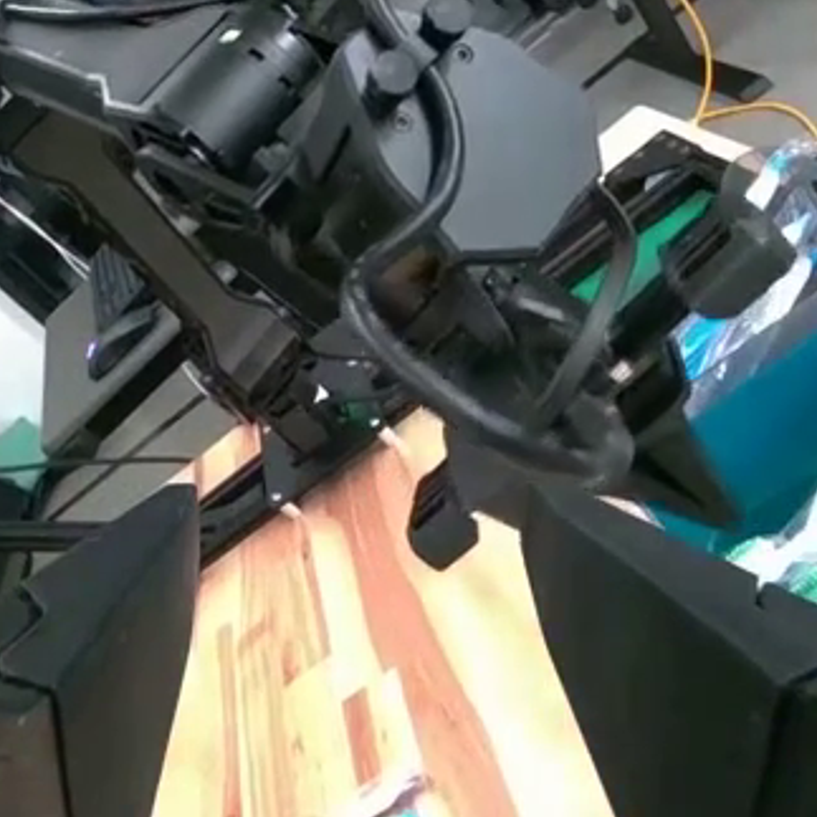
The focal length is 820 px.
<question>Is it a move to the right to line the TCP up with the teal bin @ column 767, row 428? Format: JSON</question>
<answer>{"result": true}</answer>
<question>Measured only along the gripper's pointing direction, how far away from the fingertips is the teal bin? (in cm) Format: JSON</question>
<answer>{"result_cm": 26.8}</answer>
